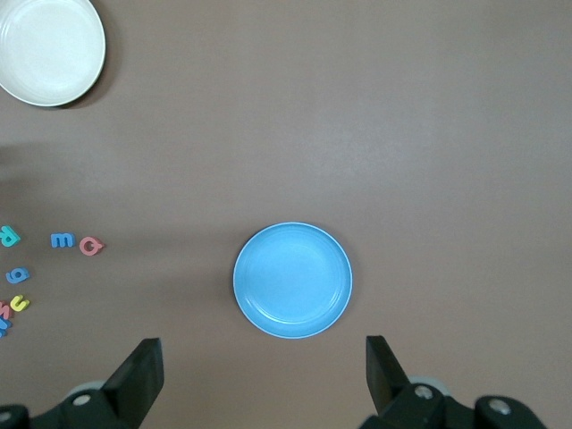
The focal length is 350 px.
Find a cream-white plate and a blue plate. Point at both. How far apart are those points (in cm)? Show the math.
Cream-white plate: at (52, 39), depth ≈ 56.2 cm
Blue plate: at (292, 270), depth ≈ 58.7 cm
Gap in the image plane ≈ 54.9 cm
Depth gap = 58.7 - 56.2 = 2.5 cm
Distance = √(gap in the image plane² + depth gap²) = √(54.9² + 2.5²) = 55.0 cm
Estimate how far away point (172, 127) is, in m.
0.58
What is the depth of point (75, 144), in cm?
58.1
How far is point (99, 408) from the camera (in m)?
0.10
